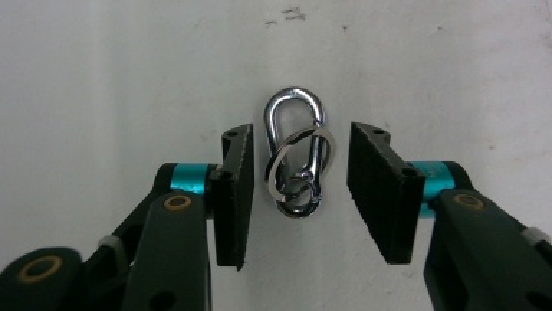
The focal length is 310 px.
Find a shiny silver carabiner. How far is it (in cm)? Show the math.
Position in the image: (288, 186)
Edges: (299, 88), (299, 216)
Apparent size = 216 − 88 = 128 px
Actual size ≈ 4.9 cm
Distance from the camera = focal length × actual size / apparent size = 310 × 4.9 / 128 = 11.9 cm
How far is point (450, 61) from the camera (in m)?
0.123
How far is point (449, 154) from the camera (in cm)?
12.1
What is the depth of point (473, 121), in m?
0.121
